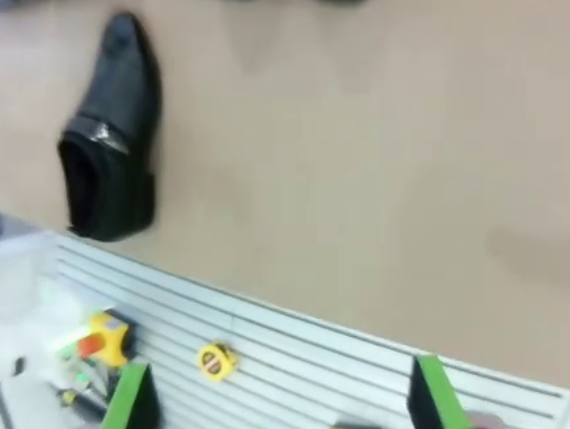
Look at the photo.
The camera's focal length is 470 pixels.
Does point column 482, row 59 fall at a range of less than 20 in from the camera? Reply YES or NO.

YES

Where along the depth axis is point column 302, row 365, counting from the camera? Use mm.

I'd say 660 mm.

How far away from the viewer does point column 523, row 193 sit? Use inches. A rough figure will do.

14 in.

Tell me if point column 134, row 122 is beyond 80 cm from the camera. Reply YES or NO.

NO

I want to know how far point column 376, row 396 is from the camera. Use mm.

It's 601 mm away.

